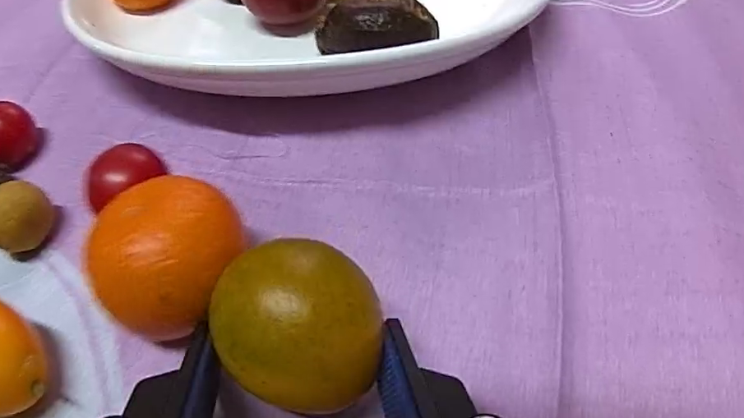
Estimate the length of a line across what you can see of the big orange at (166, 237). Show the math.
True span ≈ 4.1 cm
Edge pixels: (118, 322), (200, 181)
Apparent span = sqrt((200 - 118)^2 + (322 - 181)^2) = 163 px
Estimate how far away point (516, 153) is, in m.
0.167
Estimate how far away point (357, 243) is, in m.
0.153
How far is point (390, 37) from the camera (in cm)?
17.3
